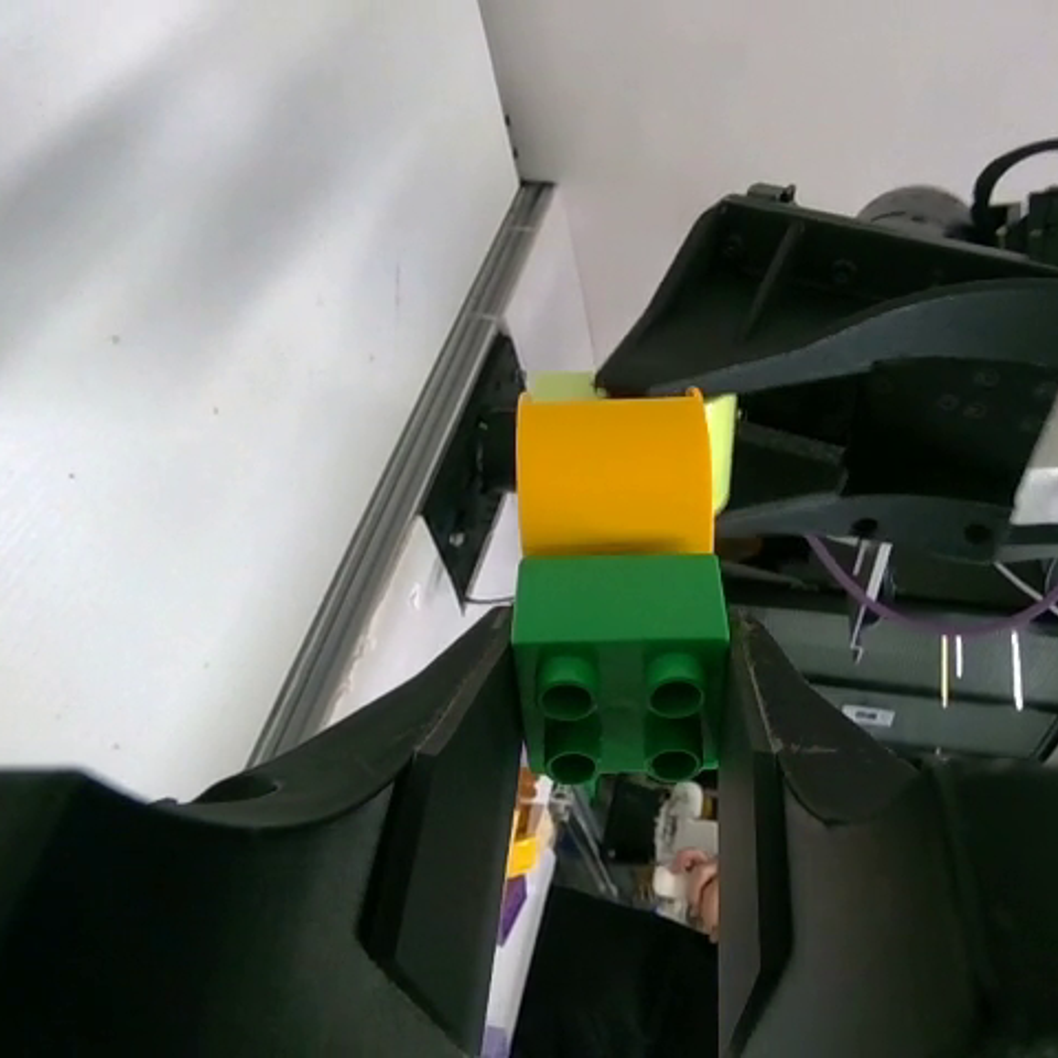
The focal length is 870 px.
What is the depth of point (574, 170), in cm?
77.6
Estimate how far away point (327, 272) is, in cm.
46.2
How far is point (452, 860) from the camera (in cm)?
8.8
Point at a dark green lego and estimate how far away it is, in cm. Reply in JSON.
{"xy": [620, 633], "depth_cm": 12.6}
